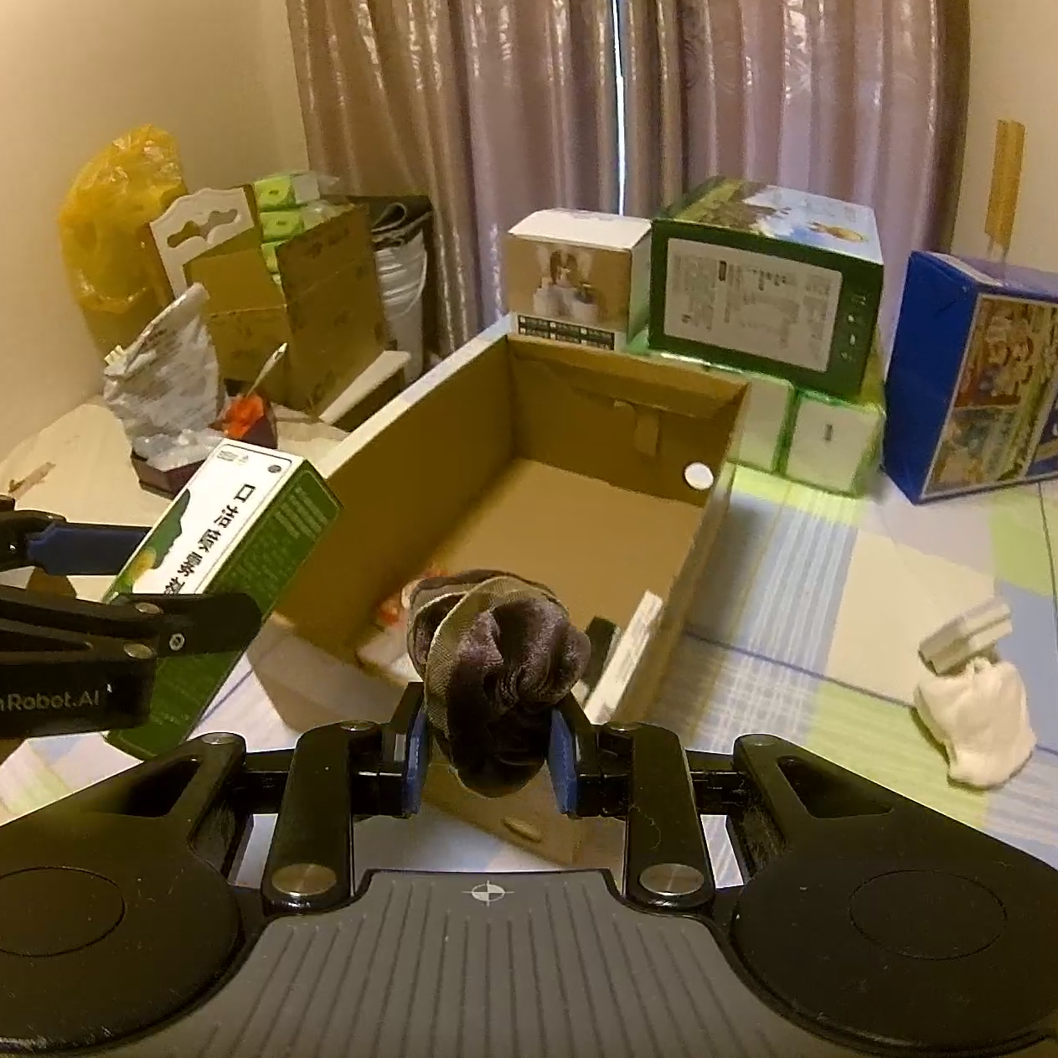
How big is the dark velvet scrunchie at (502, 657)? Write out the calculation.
Real span ≈ 4.5 cm
Opposite edges: (476, 569), (536, 773)
Span in the image = √((536 - 476)² + (773 - 569)²) = 213 px
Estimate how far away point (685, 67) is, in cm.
107.2
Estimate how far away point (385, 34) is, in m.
1.312
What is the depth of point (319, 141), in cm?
162.1
